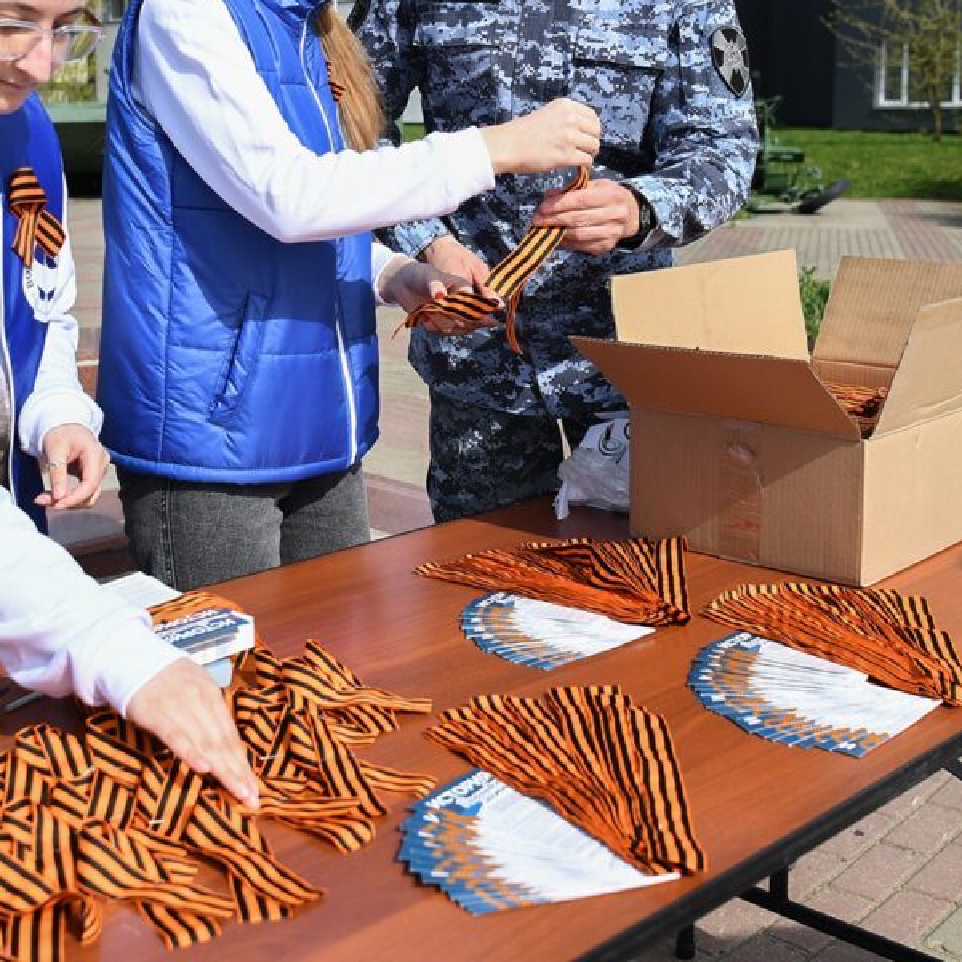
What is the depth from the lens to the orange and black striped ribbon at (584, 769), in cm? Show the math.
Edges: (448, 709), (703, 870)
True size across the view ≈ 28.9 cm
Size in the image = sqrt((703 - 448)^2 + (870 - 709)^2) = 302 px
Focal length ≈ 1490 px
Distance = focal length * true size / size in the image = 1490 * 28.9 / 302 = 142.6 cm
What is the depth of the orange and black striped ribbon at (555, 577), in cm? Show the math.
Edges: (419, 572), (684, 569)
True size across the view ≈ 35.5 cm
Size in the image = sqrt((684 - 419)^2 + (572 - 569)^2) = 265 px
Distance = focal length * true size / size in the image = 1490 * 35.5 / 265 = 199.6 cm
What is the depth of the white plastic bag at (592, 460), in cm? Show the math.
Edges: (619, 414), (619, 513)
True size across the view ≈ 15.7 cm
Size in the image = 513 - 414 = 99 px
Distance = focal length * true size / size in the image = 1490 * 15.7 / 99 = 236.3 cm
